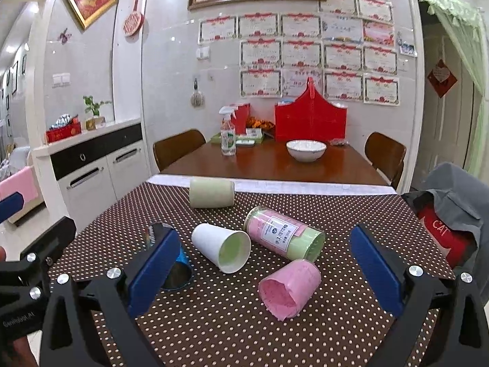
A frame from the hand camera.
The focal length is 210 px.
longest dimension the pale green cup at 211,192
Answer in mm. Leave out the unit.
111
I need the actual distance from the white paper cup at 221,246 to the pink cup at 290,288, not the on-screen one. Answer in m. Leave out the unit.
0.118
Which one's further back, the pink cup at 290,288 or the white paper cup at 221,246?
white paper cup
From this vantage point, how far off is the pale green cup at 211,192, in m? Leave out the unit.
0.485
